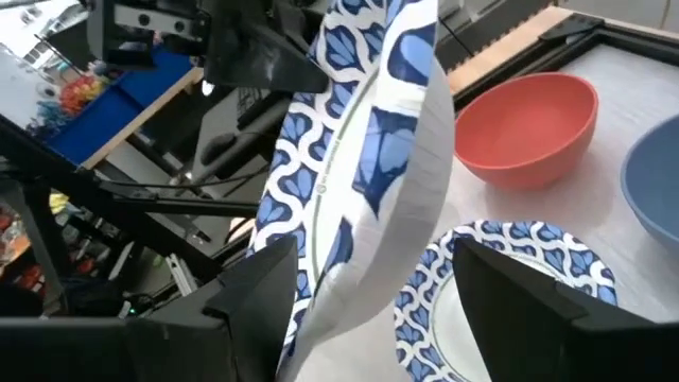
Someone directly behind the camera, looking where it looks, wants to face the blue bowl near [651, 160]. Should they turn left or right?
Right.
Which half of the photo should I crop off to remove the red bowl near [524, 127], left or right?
Right.
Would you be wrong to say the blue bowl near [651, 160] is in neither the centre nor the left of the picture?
No.
